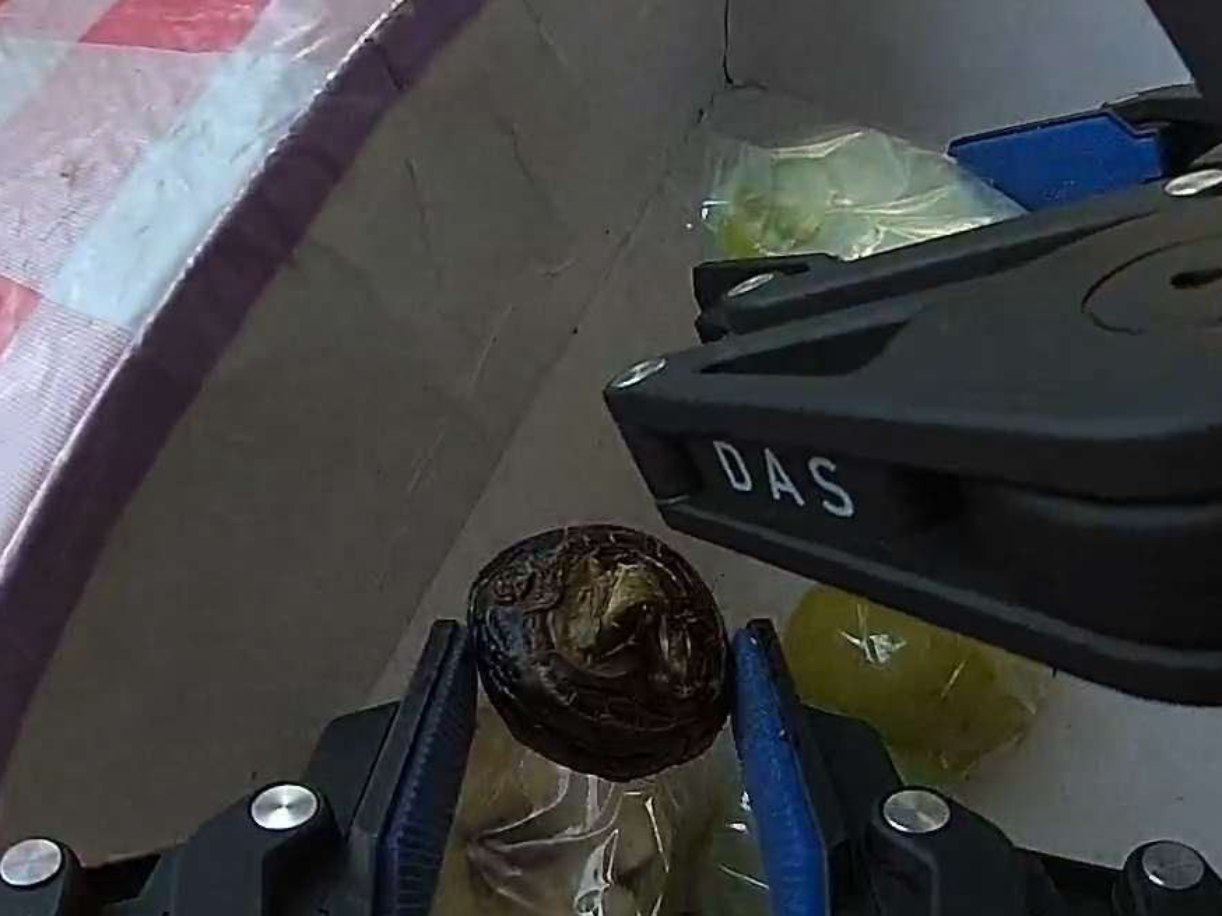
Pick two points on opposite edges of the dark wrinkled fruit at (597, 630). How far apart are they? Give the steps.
Physical size ~ 3.7 cm
Edge pixels: (575, 526), (630, 782)
Apparent size = sqrt((630 - 575)**2 + (782 - 526)**2) = 262 px
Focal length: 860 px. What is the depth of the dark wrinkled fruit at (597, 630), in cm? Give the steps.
Distance from the camera = focal length * physical size / apparent size = 860 * 3.7 / 262 = 12.1 cm
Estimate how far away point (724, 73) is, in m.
0.272
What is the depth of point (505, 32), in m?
0.159
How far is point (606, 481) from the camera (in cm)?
21.5
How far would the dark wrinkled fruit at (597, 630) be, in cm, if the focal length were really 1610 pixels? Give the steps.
Distance from the camera = focal length * physical size / apparent size = 1610 * 3.7 / 262 = 22.7 cm
